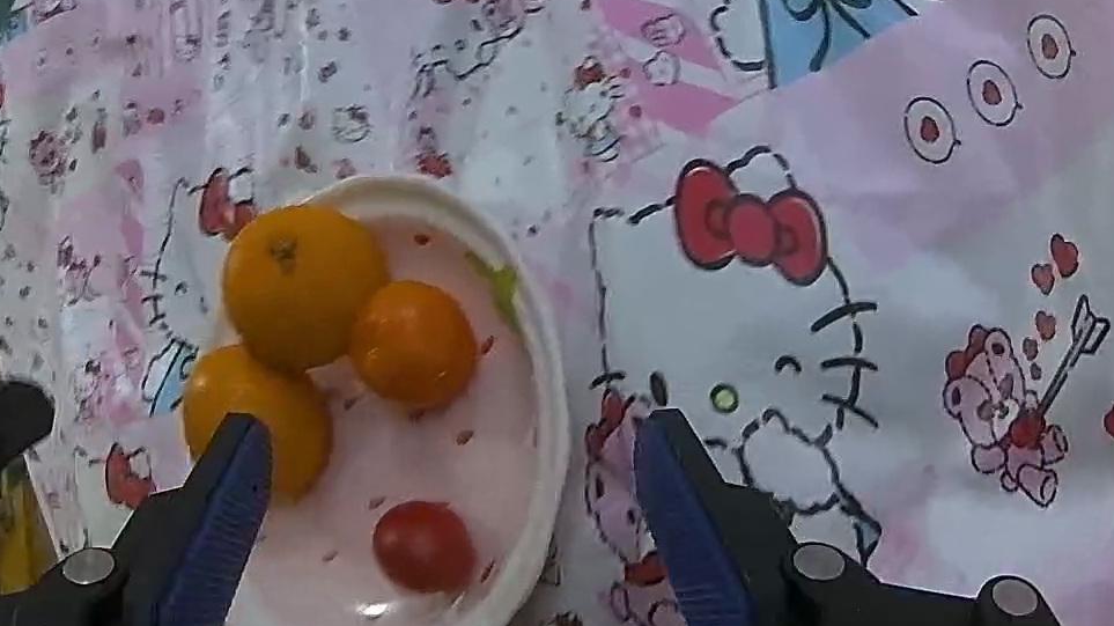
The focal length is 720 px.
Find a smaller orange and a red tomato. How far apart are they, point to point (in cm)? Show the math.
Smaller orange: at (413, 353), depth ≈ 22.8 cm
Red tomato: at (420, 542), depth ≈ 21.1 cm
Gap across the image ≈ 5.9 cm
Depth gap = 22.8 - 21.1 = 1.7 cm
Straight-line distance = √(gap across the image² + depth gap²) = √(5.9² + 1.7²) = 6.1 cm
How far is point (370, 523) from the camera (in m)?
0.259
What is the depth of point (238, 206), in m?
0.351
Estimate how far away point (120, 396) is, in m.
0.355
